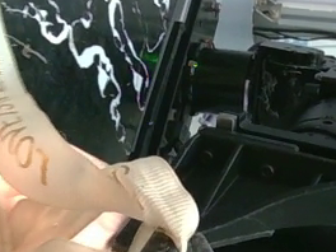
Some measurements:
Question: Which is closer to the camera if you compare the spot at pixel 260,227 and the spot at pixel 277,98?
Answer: The spot at pixel 260,227

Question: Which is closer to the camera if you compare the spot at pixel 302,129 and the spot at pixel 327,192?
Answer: The spot at pixel 327,192

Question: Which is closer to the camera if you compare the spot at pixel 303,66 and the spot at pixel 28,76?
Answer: The spot at pixel 28,76

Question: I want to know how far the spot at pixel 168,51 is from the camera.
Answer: Roughly 19.0 inches

